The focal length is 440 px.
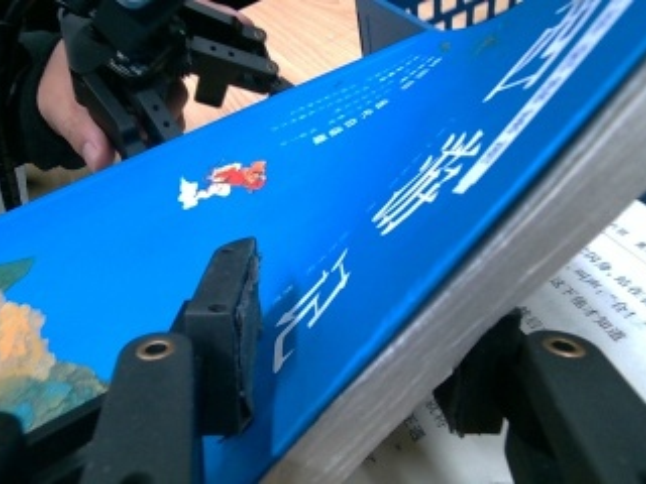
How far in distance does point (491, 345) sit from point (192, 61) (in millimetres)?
221

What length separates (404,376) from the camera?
76mm

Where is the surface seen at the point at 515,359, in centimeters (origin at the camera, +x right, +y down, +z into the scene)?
(3.2, 2.0, 7.5)

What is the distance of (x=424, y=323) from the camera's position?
0.240ft

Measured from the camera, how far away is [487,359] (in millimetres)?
76

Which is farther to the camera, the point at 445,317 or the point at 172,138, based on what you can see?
the point at 172,138

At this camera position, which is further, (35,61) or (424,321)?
(35,61)

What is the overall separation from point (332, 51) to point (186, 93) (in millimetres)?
207

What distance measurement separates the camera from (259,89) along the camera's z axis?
266 mm

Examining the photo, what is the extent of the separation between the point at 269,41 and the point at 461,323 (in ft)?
1.429

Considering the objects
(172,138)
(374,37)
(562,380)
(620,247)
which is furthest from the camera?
(374,37)

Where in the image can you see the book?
(376, 182)

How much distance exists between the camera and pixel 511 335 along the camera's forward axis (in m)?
0.075

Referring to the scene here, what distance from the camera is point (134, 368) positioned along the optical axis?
0.211 ft

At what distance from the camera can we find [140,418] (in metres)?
0.056

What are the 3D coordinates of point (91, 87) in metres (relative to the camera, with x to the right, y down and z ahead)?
(-0.109, -0.073, 0.199)

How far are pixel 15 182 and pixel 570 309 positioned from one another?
338 millimetres

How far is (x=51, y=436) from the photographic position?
60mm
